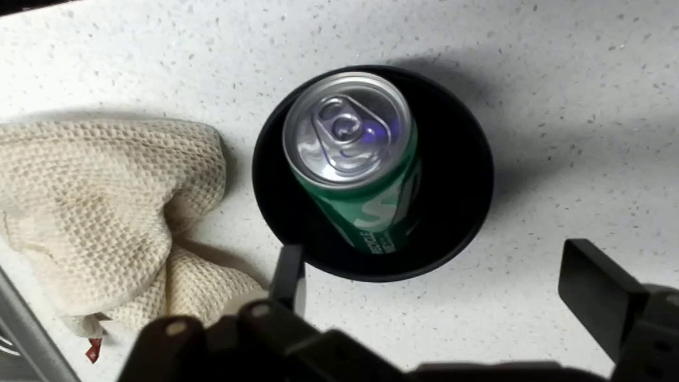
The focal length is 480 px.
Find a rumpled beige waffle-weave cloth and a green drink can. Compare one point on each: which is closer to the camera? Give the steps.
Rumpled beige waffle-weave cloth: pixel (98, 219), depth ≈ 27.8 cm
Green drink can: pixel (352, 167), depth ≈ 19.9 cm
Depths: 19.9 < 27.8
Answer: green drink can
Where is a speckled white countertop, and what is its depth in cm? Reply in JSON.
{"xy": [574, 55], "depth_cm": 25.4}
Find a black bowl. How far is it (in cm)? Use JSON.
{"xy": [453, 186], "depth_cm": 25.1}
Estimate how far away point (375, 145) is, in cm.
19.6
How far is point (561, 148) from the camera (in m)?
0.282
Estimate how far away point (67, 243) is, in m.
0.278
